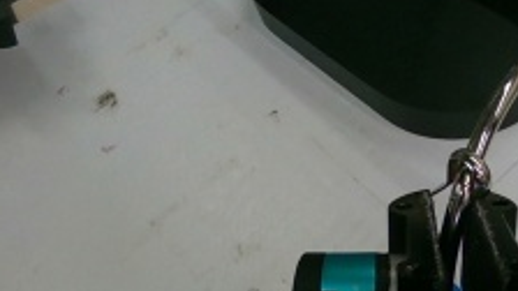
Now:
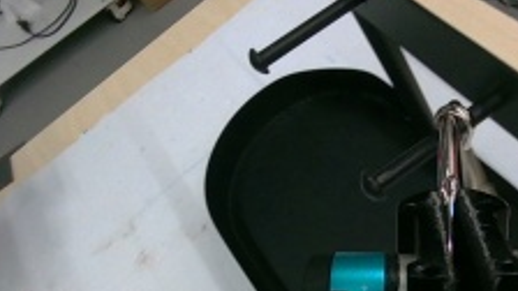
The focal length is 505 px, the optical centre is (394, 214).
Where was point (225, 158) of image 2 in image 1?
out of view
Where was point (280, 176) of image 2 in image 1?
out of view
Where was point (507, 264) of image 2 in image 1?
on the gripper
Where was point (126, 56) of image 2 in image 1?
hidden
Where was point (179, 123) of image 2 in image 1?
out of view
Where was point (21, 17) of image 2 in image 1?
out of view
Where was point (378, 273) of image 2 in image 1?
on the gripper
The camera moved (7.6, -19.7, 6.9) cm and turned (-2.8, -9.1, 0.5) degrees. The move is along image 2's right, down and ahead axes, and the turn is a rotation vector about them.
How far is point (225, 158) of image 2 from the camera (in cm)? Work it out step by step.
In image 1: out of view, so can't triangulate
Depth by eye ≈ 38.2 cm
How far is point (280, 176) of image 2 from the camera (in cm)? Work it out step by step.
In image 1: out of view, so can't triangulate
Depth by eye ≈ 37.7 cm
